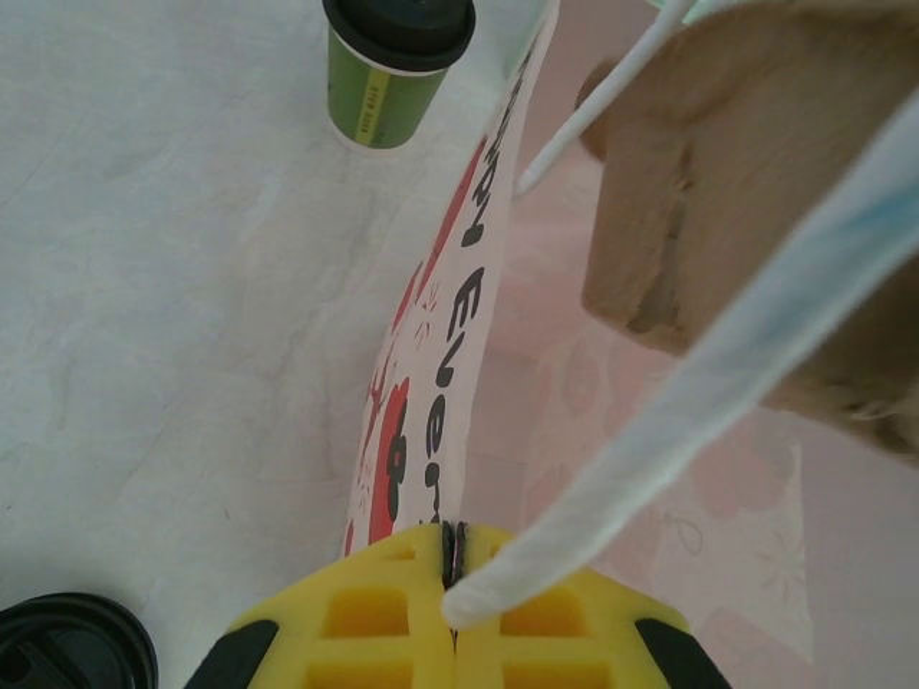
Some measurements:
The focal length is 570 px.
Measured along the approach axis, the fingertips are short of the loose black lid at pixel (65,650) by 10 centimeters.
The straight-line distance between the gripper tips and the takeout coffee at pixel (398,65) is 29 centimeters.
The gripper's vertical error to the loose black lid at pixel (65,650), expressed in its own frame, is 16 centimeters down.
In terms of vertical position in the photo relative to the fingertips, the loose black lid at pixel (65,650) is further down.
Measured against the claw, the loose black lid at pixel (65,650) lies left.
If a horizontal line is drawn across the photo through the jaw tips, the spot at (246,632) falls below it.
